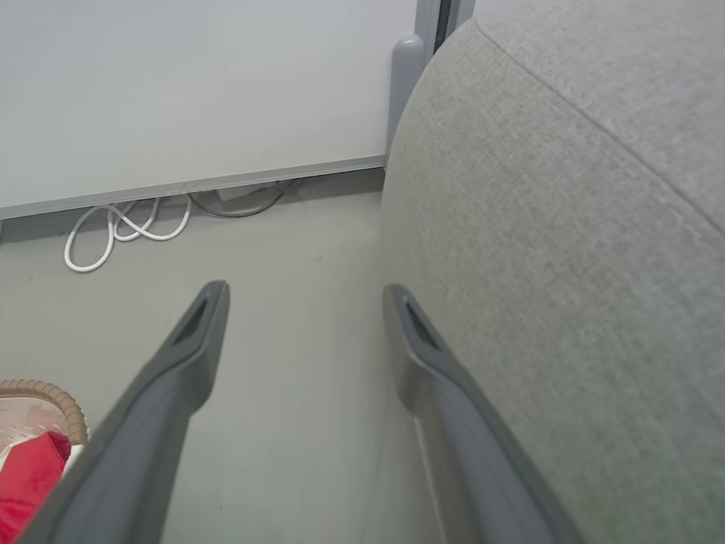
Camera distance of point (367, 444), in centimeters? No need to be exact. Just the number.
Answer: 39
What's the distance from my viewpoint to point (638, 350), in centimeters? No need to be exact. Just the number.
Answer: 11
Determine the additional camera distance of point (498, 392) over point (486, 447). Measure in centimeters. No need to be exact. Just the number.
Answer: 9
Work out how far point (505, 143) is from the camera's viewpoint. Measure in centimeters. No need to be exact. Just the number.
Answer: 17
quick check: point (530, 185) or point (331, 104) closer to cam?
Answer: point (530, 185)
